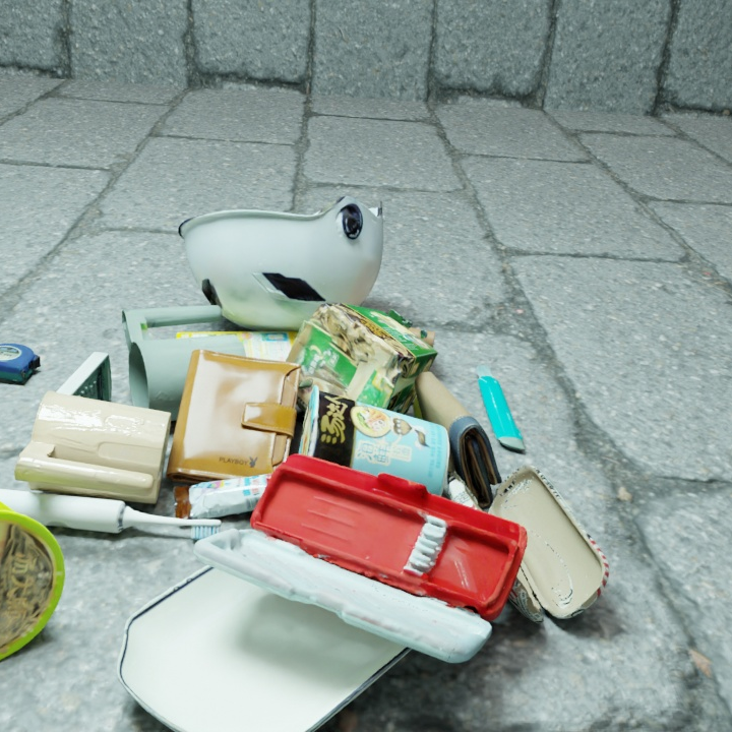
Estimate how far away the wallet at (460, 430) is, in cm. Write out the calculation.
Opposite edges: (421, 373), (494, 496)
Actual size ≈ 13.1 cm
Size in the image = √((494 − 421)² + (496 − 373)²) = 143 px
Focal length ≈ 930 px
Depth = focal length × actual size / size in the image = 930 × 13.1 / 143 = 85.2 cm
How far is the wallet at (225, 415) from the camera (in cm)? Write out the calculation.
Opposite edges: (177, 415), (296, 415)
Actual size ≈ 10.9 cm
Size in the image = 296 − 177 = 119 px
Depth = focal length × actual size / size in the image = 930 × 10.9 / 119 = 85.2 cm
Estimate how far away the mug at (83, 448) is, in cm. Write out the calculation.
Opposite edges: (23, 449), (164, 473)
Actual size ≈ 11.8 cm
Size in the image = √((164 − 23)² + (473 − 449)²) = 143 px
Depth = focal length × actual size / size in the image = 930 × 11.8 / 143 = 76.7 cm
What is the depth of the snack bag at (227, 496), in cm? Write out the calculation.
Opposite edges: (175, 503), (263, 493)
Actual size ≈ 7.5 cm
Size in the image = √((263 − 175)² + (503 − 493)²) = 89 px
Depth = focal length × actual size / size in the image = 930 × 7.5 / 89 = 78.4 cm
